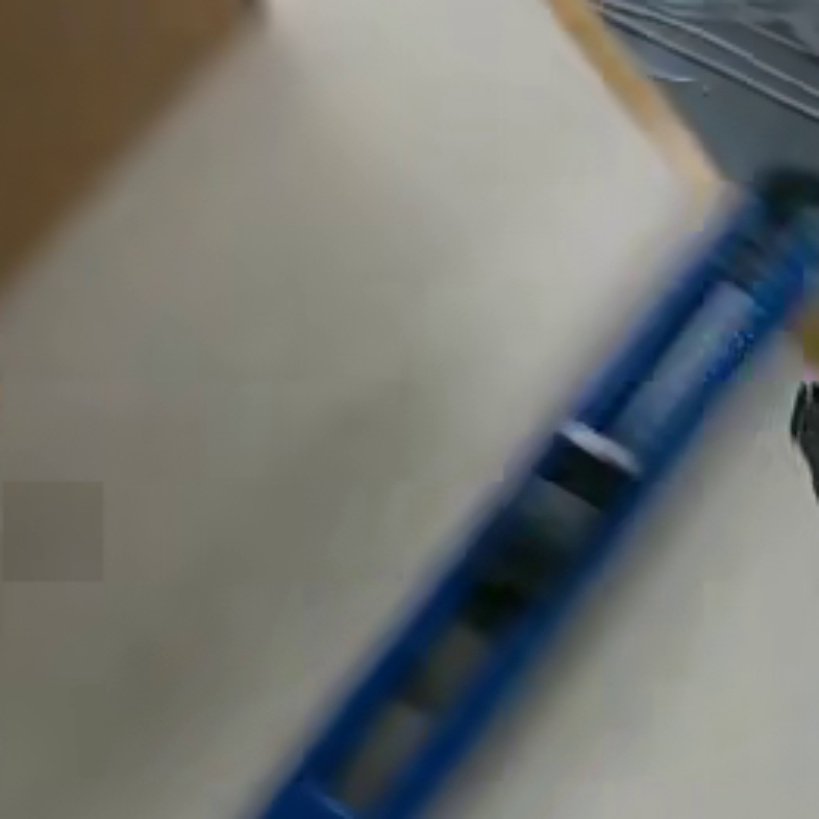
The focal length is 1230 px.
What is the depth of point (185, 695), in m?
0.14
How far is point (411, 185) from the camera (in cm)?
19.5
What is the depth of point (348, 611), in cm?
14.7
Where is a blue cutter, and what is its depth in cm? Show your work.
Position in the image: (461, 658)
Opposite edges: (424, 597), (527, 674)
Size in pixels = √((527 - 424)² + (674 - 597)²) = 129 px
Actual size ≈ 1.4 cm
Distance = focal length · actual size / size in pixels = 1230 · 1.4 / 129 = 13.3 cm
